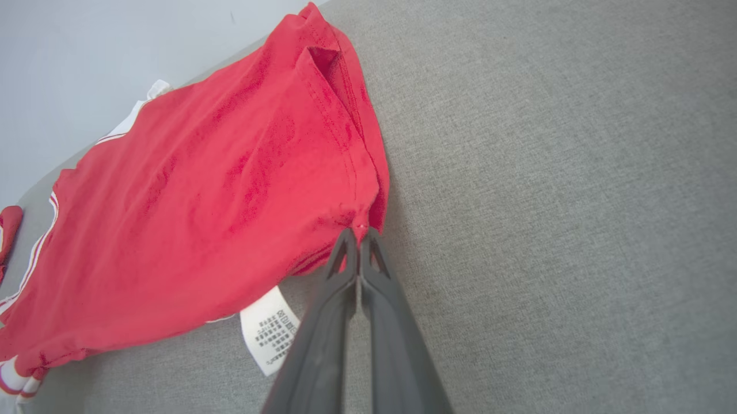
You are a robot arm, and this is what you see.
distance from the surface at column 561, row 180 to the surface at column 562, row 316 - 7.2 centimetres.
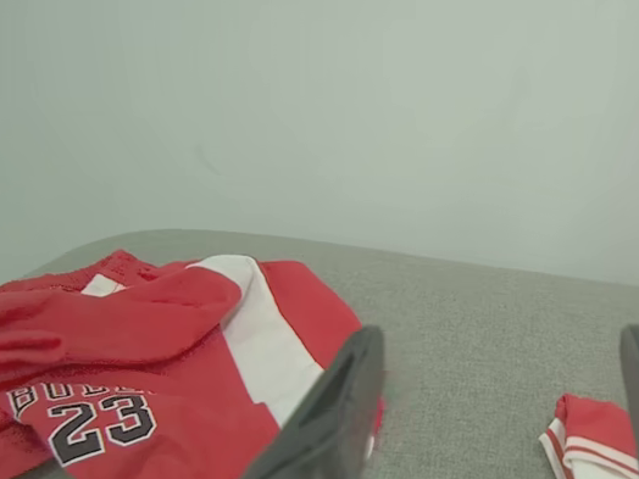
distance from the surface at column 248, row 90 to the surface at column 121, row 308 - 36.9 centimetres.
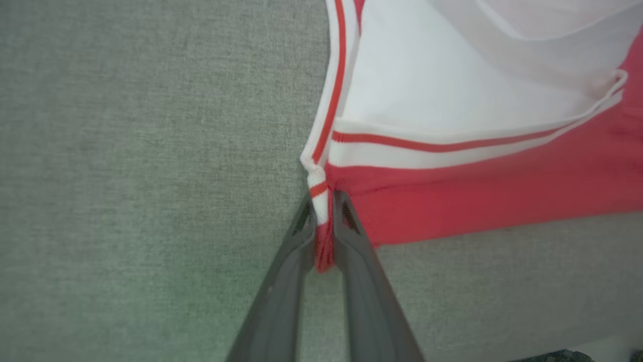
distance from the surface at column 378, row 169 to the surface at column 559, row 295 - 12.4 centimetres.
